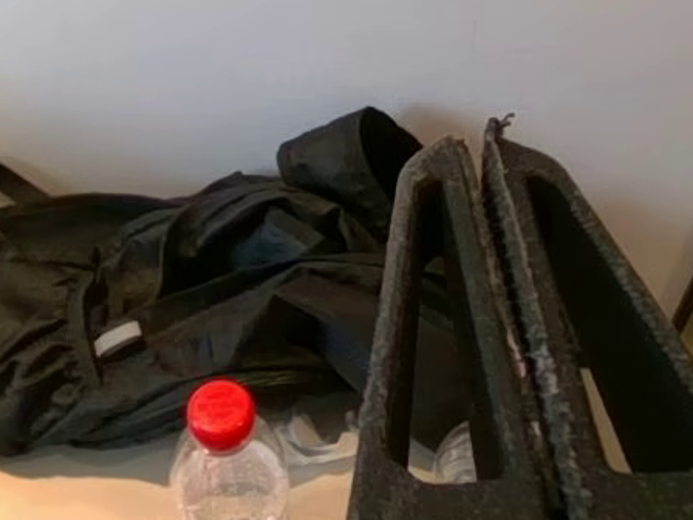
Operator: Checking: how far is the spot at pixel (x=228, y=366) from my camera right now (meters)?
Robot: 0.600 meters
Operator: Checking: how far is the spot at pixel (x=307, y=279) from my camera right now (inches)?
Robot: 24.3 inches
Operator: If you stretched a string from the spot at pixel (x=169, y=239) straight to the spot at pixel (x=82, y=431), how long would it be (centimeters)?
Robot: 14.0 centimeters
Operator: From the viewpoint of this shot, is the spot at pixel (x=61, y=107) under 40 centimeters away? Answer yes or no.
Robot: no
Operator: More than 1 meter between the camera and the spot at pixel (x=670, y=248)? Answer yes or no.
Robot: no
